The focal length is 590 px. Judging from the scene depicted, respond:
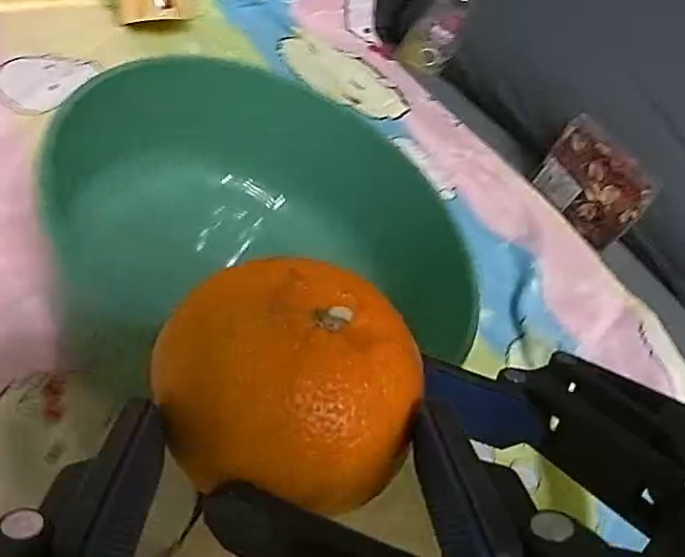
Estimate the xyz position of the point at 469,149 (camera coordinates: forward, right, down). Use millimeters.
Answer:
(615, 139, -139)

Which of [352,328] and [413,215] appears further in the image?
[413,215]

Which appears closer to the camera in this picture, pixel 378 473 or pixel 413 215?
pixel 378 473

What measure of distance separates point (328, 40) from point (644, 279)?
47.2cm

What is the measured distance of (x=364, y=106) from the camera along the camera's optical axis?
22.03 inches

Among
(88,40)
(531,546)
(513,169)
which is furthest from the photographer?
(513,169)

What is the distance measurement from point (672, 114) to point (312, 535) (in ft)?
2.317

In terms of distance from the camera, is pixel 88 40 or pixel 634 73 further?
pixel 634 73

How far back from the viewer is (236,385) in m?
0.112

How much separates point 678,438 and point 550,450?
3.9 centimetres

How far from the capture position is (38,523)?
7.2 centimetres

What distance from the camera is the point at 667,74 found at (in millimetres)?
629

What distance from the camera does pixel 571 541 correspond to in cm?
7.7

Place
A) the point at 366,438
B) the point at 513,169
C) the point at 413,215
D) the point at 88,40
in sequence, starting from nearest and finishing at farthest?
the point at 366,438
the point at 413,215
the point at 88,40
the point at 513,169

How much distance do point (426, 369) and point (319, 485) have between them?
5.4 centimetres

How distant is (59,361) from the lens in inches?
9.19

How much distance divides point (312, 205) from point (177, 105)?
0.102 m

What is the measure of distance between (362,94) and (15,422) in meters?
0.473

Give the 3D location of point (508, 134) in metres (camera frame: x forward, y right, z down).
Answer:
(0.727, 0.218, -0.185)

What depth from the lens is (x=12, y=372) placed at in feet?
0.705

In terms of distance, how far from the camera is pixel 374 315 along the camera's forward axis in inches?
5.10

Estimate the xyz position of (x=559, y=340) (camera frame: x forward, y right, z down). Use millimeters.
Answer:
(434, 170, 49)

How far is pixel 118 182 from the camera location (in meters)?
0.289
